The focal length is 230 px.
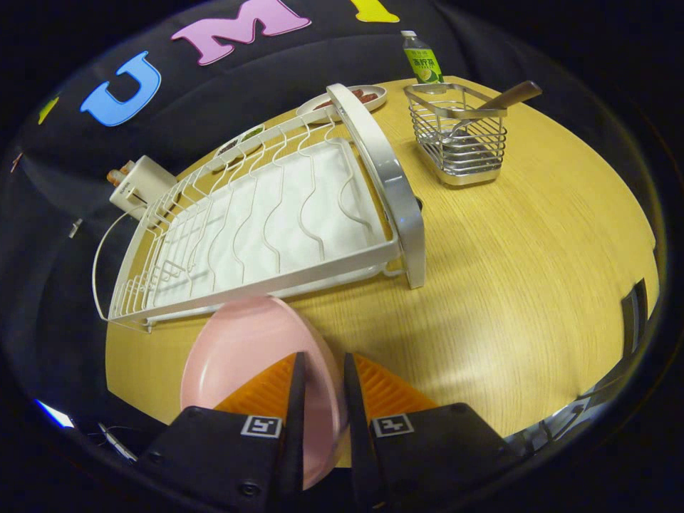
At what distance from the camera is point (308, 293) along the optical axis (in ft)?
0.667

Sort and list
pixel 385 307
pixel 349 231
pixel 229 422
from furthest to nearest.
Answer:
pixel 349 231
pixel 385 307
pixel 229 422

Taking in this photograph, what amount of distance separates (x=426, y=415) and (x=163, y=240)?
51.5 centimetres

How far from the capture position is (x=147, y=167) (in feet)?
1.219

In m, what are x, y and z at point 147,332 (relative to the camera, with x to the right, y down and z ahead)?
(-0.327, 0.145, 0.272)

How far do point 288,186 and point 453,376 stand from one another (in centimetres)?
30.2

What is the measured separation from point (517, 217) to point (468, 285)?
0.088 meters

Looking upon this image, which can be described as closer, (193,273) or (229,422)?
(229,422)

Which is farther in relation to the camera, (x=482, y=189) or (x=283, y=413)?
(x=482, y=189)

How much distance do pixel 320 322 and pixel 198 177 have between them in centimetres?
31.3

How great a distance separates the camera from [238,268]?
0.839 feet

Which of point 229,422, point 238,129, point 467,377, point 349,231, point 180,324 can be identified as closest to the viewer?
point 229,422

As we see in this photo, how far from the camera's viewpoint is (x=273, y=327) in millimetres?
181

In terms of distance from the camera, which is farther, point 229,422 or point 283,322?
point 283,322

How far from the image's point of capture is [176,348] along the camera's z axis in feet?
0.760

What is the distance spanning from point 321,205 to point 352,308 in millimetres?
139

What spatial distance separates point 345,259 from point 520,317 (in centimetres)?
13.3

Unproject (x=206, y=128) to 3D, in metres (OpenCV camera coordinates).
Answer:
(-0.419, -0.476, 0.540)

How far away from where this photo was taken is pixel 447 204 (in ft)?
0.633

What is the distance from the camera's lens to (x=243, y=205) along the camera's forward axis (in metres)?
0.318

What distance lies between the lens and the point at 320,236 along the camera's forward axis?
234 millimetres

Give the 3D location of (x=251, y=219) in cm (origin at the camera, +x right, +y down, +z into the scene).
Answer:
(-12.1, -5.9, 29.4)

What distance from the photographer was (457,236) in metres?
0.174
